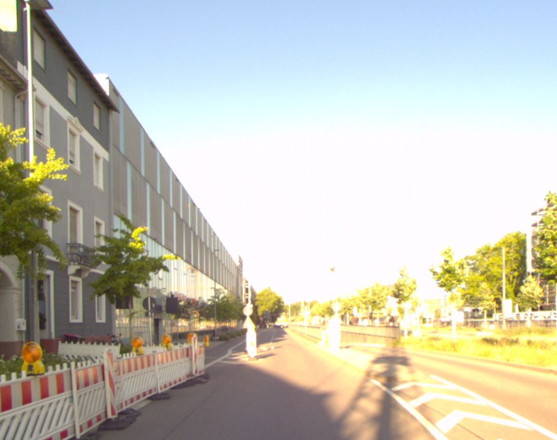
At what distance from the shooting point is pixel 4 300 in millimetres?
18437

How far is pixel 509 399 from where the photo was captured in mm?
8664

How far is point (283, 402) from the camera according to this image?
9519 mm

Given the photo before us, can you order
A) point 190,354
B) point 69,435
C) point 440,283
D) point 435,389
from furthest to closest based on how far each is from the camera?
point 440,283
point 190,354
point 435,389
point 69,435

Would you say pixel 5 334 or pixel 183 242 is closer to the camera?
pixel 5 334

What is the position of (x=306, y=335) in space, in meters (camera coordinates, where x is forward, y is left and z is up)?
(47.68, -2.96, -12.00)

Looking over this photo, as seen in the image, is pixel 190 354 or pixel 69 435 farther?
pixel 190 354

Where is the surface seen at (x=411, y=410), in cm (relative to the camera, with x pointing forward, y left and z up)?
(797, -245, -344)

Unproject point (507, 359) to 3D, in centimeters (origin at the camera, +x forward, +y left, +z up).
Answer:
(1572, -819, -488)

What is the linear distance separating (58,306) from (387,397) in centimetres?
1780

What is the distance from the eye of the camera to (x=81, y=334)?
24.0 m

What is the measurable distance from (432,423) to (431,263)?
69.1ft

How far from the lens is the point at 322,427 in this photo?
22.6 feet

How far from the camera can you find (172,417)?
27.4ft

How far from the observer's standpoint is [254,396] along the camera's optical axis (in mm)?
10438

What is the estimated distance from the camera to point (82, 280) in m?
24.9

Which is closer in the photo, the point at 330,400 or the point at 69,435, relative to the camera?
the point at 69,435

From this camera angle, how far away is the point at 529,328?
42.1 meters

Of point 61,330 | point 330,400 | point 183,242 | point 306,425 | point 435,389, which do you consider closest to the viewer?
point 306,425

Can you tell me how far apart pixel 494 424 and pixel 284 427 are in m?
3.30

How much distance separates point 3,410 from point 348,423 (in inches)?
194

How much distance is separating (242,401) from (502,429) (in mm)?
5460

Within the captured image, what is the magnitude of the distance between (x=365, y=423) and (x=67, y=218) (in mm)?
20822
